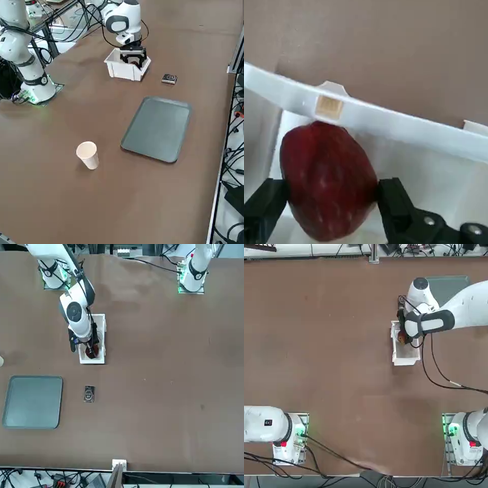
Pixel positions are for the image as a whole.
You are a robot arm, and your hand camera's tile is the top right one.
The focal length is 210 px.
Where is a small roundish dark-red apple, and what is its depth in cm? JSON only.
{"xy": [325, 182], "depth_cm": 11.7}
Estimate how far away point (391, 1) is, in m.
0.177
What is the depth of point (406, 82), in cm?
19.0
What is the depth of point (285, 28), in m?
0.177
